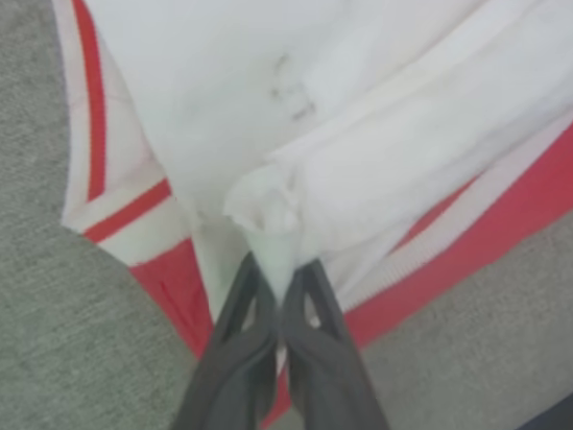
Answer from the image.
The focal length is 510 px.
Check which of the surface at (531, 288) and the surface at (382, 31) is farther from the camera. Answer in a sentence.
For the surface at (531, 288) versus the surface at (382, 31), the deeper object is the surface at (531, 288).
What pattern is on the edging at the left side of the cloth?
Red and white stripes
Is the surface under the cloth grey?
Yes, the surface under the cloth is grey.
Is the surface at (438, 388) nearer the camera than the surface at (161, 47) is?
no
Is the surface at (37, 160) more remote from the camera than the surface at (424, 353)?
no
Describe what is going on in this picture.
A dark gripper at the bottom of the view is pinching a fold of white fabric. The fabric is part of a red and white cloth item, probably a garment, spread over a grey surface. The picture is somewhat blurry.
